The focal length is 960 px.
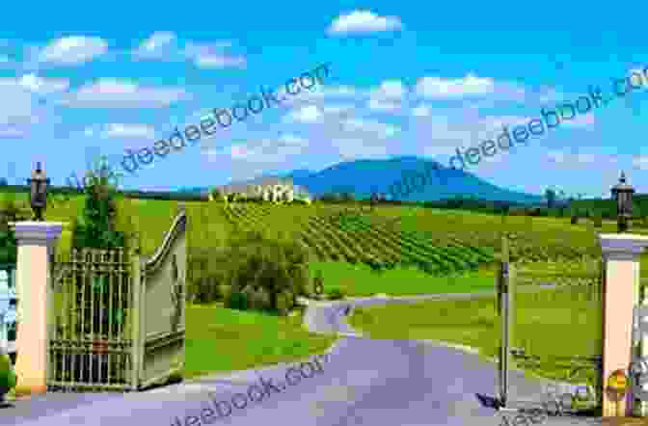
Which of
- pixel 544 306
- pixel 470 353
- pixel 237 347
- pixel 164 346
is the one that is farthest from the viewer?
pixel 544 306

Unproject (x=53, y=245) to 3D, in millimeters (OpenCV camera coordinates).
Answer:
(-4328, 517, 15422)

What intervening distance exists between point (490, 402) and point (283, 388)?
3767mm

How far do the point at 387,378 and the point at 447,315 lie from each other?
158 ft

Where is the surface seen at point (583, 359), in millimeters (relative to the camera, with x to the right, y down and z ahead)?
(3897, 2191, 14453)

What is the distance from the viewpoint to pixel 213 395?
1612 centimetres

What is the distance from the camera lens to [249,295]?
58000 mm

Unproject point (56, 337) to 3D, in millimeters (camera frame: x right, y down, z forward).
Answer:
(-4342, 2026, 15641)

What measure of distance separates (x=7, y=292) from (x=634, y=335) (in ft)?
31.3

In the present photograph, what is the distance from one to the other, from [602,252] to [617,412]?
7.69 feet

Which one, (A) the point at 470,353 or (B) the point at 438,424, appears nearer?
(B) the point at 438,424

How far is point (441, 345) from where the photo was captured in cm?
3728

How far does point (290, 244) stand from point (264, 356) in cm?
3585

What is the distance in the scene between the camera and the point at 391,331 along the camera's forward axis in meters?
55.8

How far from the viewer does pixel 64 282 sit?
1572 centimetres

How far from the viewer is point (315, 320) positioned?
58312 mm

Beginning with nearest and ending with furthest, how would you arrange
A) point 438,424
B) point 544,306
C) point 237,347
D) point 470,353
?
point 438,424 < point 237,347 < point 470,353 < point 544,306

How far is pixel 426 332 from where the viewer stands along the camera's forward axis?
54.3 m

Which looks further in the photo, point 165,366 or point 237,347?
point 237,347

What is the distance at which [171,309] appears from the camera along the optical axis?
17.7 meters

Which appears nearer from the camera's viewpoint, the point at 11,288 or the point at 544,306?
the point at 11,288

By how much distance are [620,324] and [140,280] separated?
7526mm

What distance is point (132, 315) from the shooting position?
15.7 metres
